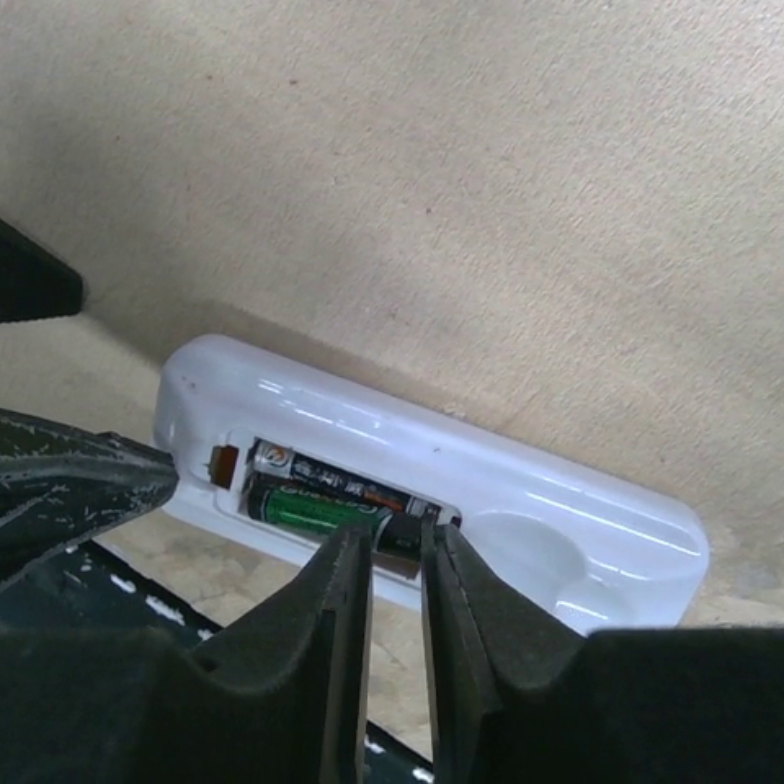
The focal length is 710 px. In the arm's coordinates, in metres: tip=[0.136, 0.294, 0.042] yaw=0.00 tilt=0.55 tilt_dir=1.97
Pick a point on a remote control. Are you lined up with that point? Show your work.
Remote control: at (551, 515)
Where the gripper would land: (409, 503)
Error right in the picture ≈ 0.031 m
Error up in the picture ≈ -0.001 m
Picture right, in the arm's axes = (cos(yaw), sin(yaw)) = (cos(0.00), sin(0.00)) = (1.000, 0.000)
Picture up, in the arm's axes = (-sin(yaw), cos(yaw)) = (0.000, 1.000)
Move = error right * picture right + error up * picture up = 0.031 * (1.000, 0.000) + (-0.001) * (0.000, 1.000) = (0.031, -0.001) m
Goal = tip + move = (0.136, 0.294) + (0.031, -0.001) = (0.167, 0.293) m
Length of the move = sqrt(0.031^2 + (-0.001)^2) = 0.031 m
Lined up (within 0.02 m)? 0.031 >= 0.02, so no
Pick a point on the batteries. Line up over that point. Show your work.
Batteries: at (330, 490)
Where the gripper would land: (409, 503)
Error right in the picture ≈ -0.019 m
Error up in the picture ≈ 0.001 m
Picture right, in the arm's axes = (cos(yaw), sin(yaw)) = (cos(0.00), sin(0.00)) = (1.000, 0.000)
Picture up, in the arm's axes = (-sin(yaw), cos(yaw)) = (0.000, 1.000)
Move = error right * picture right + error up * picture up = -0.019 * (1.000, 0.000) + 0.001 * (0.000, 1.000) = (-0.019, 0.001) m
Goal = tip + move = (0.136, 0.294) + (-0.019, 0.001) = (0.117, 0.295) m
Length of the move = sqrt((-0.019)^2 + 0.001^2) = 0.019 m
Lined up already (within 0.02 m)? 0.019 < 0.02, so yes
